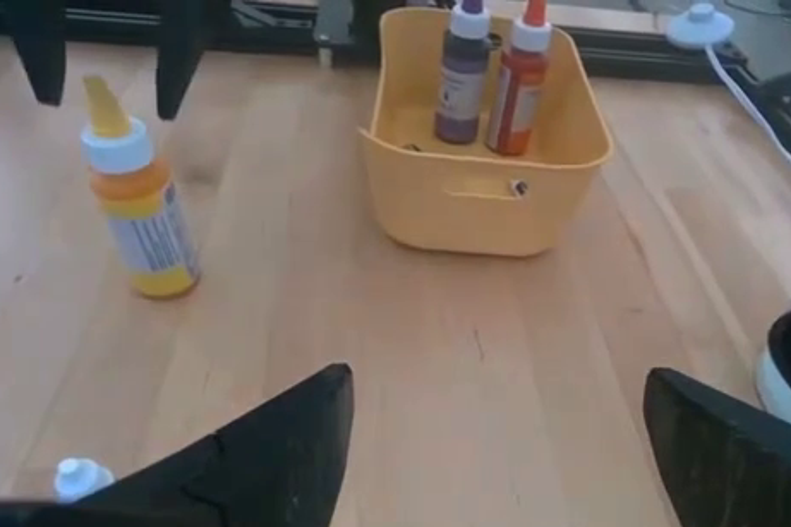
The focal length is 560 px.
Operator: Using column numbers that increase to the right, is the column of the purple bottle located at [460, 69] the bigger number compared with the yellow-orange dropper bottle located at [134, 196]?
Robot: Yes.
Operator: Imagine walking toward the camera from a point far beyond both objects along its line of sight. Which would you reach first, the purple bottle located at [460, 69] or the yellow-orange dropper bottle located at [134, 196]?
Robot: The purple bottle.
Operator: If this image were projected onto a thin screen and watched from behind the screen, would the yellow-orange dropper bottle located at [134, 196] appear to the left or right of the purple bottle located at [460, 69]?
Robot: Right.
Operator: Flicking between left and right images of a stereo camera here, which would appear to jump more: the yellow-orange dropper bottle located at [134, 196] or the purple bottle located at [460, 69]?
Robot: The yellow-orange dropper bottle.
